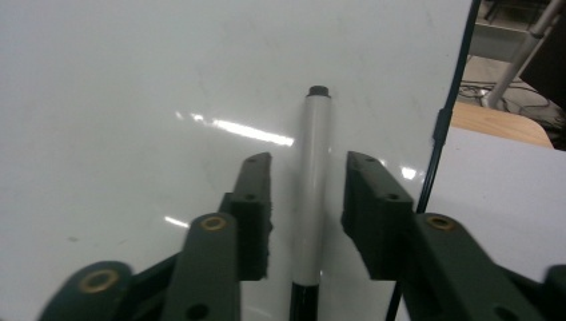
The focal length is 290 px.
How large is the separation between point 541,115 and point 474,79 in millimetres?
393

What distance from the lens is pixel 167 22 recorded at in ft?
0.45

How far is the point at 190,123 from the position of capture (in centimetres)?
13.0

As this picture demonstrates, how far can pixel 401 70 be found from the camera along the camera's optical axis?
0.382ft

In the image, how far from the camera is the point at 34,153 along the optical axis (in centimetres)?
14.3

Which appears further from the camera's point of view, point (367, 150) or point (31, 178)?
point (31, 178)

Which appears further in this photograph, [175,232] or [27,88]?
[27,88]

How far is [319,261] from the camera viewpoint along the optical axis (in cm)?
9.8

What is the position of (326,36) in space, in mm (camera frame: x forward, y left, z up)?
(123, -19, 52)

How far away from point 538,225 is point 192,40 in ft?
0.95

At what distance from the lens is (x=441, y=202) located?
24.4cm

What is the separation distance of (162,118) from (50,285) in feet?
0.30

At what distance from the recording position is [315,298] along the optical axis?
106mm

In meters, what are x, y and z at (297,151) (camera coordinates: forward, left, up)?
(0.120, -0.006, 0.003)

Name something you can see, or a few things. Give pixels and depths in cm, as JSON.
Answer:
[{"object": "pen", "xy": [314, 194], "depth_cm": 9.1}]

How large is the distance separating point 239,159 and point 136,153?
5.0 cm

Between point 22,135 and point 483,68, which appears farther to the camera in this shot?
point 483,68

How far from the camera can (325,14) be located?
0.12 metres
